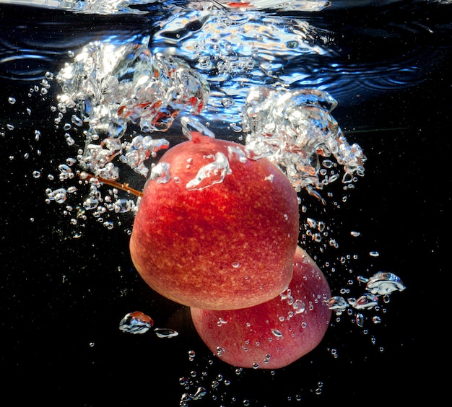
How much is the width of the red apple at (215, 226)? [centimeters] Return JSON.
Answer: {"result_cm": 7.6}
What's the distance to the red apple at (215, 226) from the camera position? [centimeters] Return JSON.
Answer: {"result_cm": 23.7}
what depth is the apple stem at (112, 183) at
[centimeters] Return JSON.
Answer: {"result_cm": 26.1}
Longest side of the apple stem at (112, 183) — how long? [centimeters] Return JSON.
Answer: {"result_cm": 3.1}
